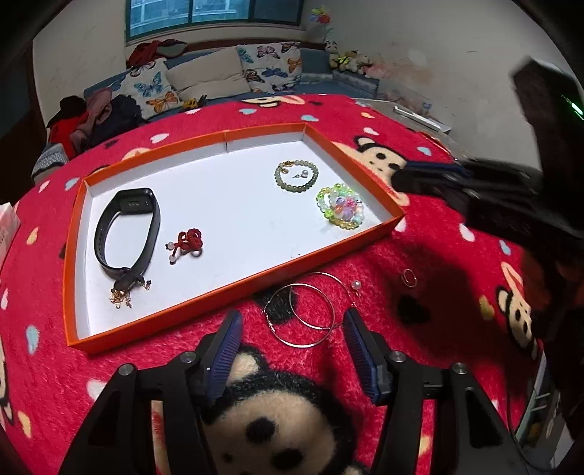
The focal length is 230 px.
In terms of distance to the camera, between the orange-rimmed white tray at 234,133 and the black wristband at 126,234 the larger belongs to the orange-rimmed white tray.
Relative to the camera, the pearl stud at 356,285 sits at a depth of 0.173 m.
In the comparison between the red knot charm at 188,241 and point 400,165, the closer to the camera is the red knot charm at 188,241.
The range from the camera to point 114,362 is 0.108 m.
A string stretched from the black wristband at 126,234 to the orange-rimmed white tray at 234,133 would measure 0.166 m.
